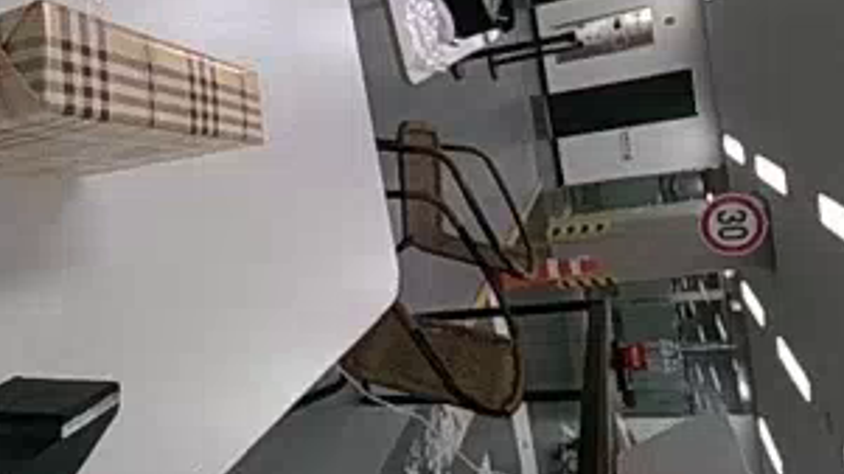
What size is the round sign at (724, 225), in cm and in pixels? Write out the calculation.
True size ≈ 45.7 cm
Edges: (699, 225), (766, 225)
Size in pixels = 766 - 699 = 67 px
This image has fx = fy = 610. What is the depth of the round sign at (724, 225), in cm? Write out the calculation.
Distance from the camera = focal length · true size / size in pixels = 610 · 45.7 / 67 = 416.1 cm
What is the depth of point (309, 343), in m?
0.499
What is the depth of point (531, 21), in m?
10.217
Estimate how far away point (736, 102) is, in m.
8.041
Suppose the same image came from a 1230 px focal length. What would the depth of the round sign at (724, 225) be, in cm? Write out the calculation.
Distance from the camera = focal length · true size / size in pixels = 1230 · 45.7 / 67 = 839.0 cm
